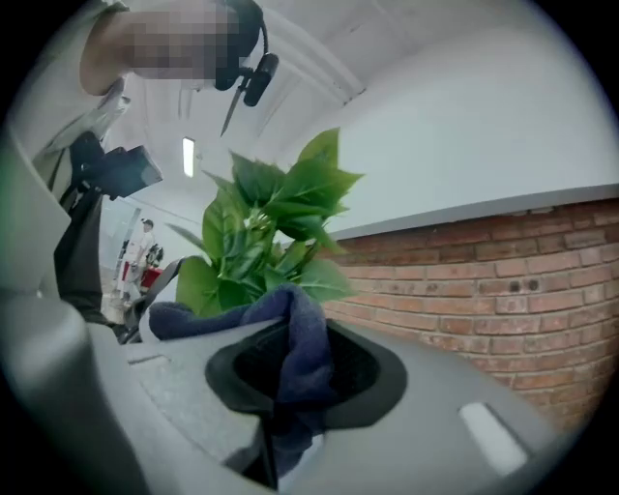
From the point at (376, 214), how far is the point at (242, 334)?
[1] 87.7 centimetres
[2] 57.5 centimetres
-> 2
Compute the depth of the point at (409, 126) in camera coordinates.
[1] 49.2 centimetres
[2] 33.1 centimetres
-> 1
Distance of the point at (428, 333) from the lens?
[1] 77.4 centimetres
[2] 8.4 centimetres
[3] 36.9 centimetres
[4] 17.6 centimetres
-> 3
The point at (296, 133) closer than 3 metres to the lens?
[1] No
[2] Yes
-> 2
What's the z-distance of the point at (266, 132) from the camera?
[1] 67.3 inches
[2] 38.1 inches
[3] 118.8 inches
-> 1
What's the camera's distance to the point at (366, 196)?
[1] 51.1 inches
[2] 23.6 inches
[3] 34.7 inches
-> 2
